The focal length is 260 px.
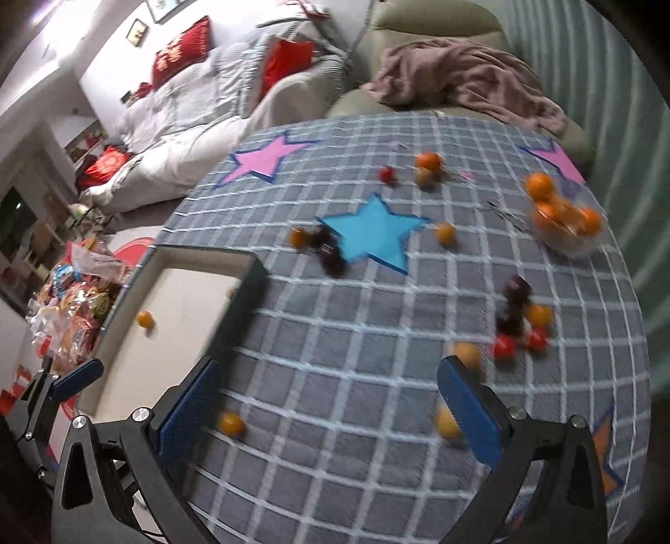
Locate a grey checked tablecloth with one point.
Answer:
(360, 335)

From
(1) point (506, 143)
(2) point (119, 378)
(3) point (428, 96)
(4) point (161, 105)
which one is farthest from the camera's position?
(4) point (161, 105)

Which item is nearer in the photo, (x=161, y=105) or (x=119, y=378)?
(x=119, y=378)

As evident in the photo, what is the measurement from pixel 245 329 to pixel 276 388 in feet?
0.231

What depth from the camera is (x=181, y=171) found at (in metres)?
1.191

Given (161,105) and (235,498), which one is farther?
(161,105)

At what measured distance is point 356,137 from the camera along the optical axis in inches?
17.10

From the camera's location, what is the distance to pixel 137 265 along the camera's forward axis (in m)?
0.365

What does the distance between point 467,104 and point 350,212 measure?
0.722 m

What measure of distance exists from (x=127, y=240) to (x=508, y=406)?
2.512 m

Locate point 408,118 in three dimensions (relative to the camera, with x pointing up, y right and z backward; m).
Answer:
(0.359, 0.171, -0.447)

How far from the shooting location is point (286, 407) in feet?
0.640

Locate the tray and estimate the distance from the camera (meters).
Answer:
(175,318), 0.276 meters

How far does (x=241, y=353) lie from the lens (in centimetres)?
23.2

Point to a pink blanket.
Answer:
(457,73)

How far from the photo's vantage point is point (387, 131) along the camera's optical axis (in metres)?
0.426

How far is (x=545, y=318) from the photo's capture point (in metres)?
0.162

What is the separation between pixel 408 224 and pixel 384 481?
0.255 meters

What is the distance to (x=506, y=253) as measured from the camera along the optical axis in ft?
0.737

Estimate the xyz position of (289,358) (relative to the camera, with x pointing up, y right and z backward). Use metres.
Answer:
(-0.064, -0.034, -0.220)
